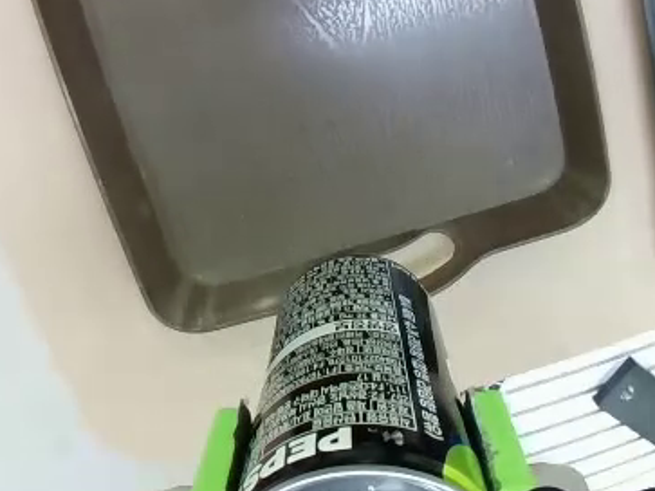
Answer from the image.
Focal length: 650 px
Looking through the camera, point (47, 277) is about 39.9 centimeters away.
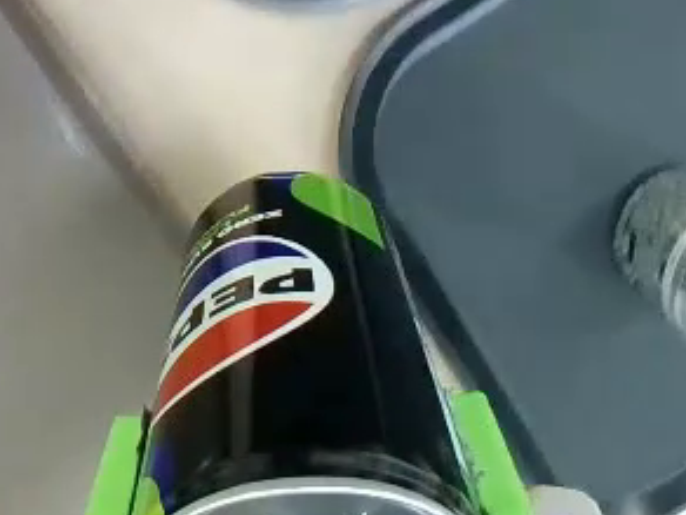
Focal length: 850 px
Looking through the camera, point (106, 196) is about 31.1 centimeters away.
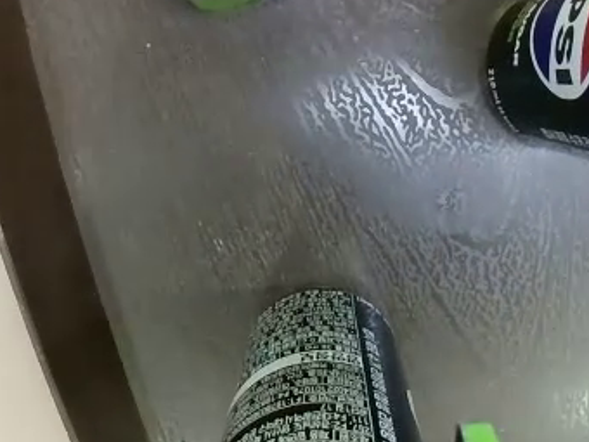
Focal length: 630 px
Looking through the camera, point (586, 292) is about 21.5 centimeters away.
